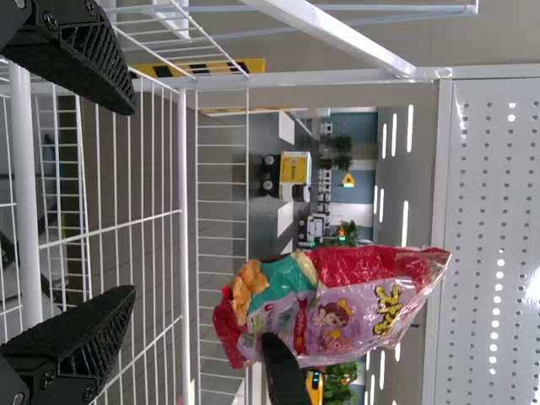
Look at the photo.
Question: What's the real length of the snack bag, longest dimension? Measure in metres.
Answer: 0.205

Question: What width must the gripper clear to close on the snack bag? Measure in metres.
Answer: 0.115

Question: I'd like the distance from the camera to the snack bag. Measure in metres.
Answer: 0.301

